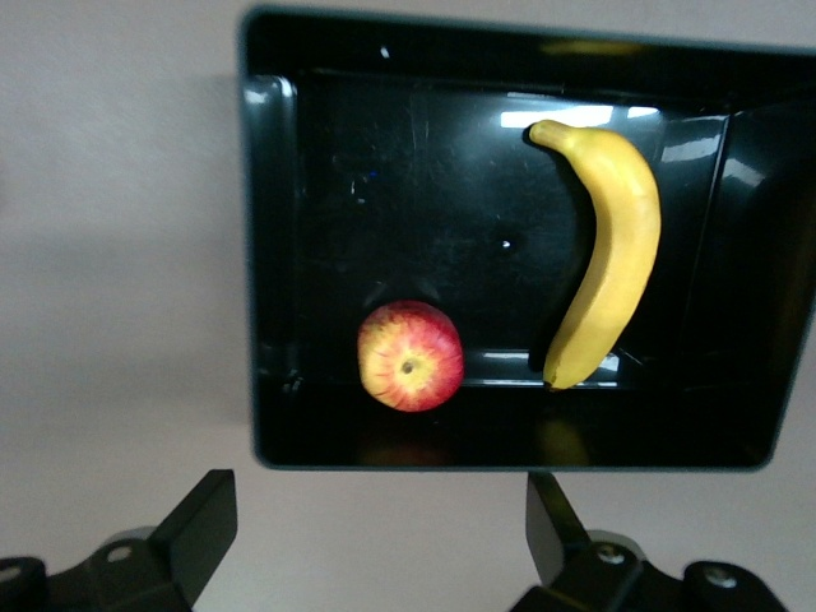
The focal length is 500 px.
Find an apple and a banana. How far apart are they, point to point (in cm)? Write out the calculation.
Apple: pixel (409, 347), depth ≈ 30.8 cm
Banana: pixel (616, 175), depth ≈ 31.3 cm
Difference across the image ≈ 17.1 cm
Depth difference = 31.3 - 30.8 = 0.5 cm
Straight-line distance = sqrt(difference across the image^2 + depth difference^2) = sqrt(17.1^2 + 0.5^2) = 17.1 cm
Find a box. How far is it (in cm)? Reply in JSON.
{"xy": [398, 181], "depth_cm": 34.0}
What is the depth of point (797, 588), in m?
0.472
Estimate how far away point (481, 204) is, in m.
0.348
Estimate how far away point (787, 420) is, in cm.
41.9
